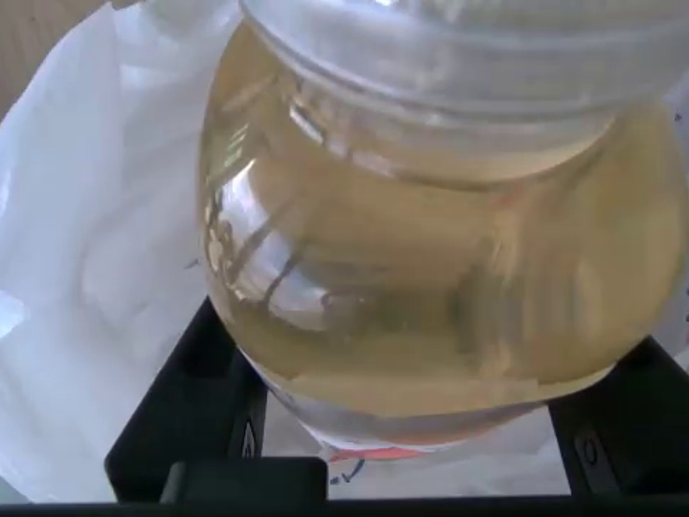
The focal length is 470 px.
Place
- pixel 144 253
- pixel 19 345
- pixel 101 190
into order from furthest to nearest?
pixel 144 253 > pixel 101 190 > pixel 19 345

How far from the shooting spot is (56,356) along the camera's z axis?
0.129m

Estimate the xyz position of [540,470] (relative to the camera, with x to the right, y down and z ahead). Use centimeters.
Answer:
(6.2, 6.7, 14.7)

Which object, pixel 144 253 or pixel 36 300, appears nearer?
pixel 36 300

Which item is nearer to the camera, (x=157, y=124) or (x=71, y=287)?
(x=71, y=287)

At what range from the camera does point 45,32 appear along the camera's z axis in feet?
1.180

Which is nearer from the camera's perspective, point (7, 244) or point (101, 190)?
point (7, 244)

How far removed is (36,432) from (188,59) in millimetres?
150

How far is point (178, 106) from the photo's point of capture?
0.646ft

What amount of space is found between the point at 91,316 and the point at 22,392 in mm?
37

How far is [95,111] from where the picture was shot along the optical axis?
0.518ft

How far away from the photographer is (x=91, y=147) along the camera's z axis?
0.506 ft

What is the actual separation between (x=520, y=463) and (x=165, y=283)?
15.6 centimetres

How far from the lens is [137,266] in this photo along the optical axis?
0.192 m

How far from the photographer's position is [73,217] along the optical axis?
0.146 metres

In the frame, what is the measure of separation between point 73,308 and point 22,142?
4.9 cm

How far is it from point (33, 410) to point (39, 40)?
34.8 centimetres

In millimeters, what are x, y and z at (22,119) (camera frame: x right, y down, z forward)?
(-92, -40, 134)

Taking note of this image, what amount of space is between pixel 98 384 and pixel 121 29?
126mm

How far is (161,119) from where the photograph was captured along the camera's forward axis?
19.2 cm

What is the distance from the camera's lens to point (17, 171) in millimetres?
126

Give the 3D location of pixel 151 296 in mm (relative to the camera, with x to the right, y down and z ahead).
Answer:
(-82, 16, 200)

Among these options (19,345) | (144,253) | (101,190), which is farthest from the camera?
(144,253)
